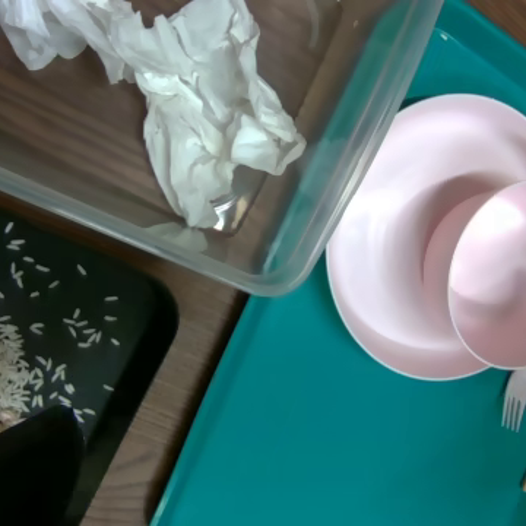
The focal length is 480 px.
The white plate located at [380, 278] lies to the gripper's right.
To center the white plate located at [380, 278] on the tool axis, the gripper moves 5 cm right and 7 cm down.
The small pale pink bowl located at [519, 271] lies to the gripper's right.
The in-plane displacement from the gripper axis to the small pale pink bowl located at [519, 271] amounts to 15 cm right and 8 cm down.
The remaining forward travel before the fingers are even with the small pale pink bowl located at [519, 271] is 24 cm.
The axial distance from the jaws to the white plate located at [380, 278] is 21 cm.
